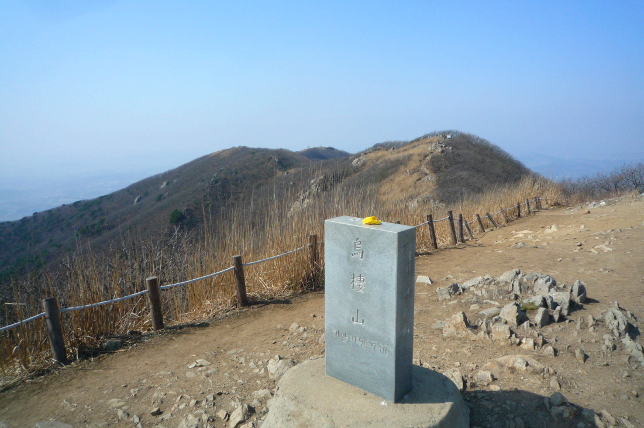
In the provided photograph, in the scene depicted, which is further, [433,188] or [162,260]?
[433,188]

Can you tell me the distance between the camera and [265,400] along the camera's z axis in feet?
9.74

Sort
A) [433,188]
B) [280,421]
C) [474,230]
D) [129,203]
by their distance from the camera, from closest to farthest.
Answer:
[280,421], [474,230], [433,188], [129,203]

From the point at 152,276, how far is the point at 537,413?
4326mm

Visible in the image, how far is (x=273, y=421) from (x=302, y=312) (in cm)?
264

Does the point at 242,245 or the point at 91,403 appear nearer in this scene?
the point at 91,403

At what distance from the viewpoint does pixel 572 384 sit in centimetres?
279

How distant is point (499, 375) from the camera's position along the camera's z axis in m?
3.01

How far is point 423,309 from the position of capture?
4688 mm

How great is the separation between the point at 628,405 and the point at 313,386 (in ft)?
7.01

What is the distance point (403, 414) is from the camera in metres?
2.22

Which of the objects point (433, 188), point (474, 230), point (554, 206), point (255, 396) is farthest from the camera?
point (433, 188)

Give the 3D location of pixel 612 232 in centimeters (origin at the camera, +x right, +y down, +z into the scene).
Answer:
(561, 36, 725)

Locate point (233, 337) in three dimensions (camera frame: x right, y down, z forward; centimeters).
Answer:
(-101, 140, 426)

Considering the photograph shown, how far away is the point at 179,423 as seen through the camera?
2.77 metres

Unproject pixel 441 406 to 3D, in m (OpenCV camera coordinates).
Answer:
(0.73, 1.17, 2.28)

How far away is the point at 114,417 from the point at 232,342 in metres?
1.40

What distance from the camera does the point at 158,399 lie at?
3.08m

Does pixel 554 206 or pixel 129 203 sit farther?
pixel 129 203

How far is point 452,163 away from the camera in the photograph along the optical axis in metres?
22.5

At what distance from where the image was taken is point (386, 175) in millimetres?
22859

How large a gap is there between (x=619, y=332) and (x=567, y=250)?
3872 mm

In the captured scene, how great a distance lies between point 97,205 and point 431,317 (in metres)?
31.1
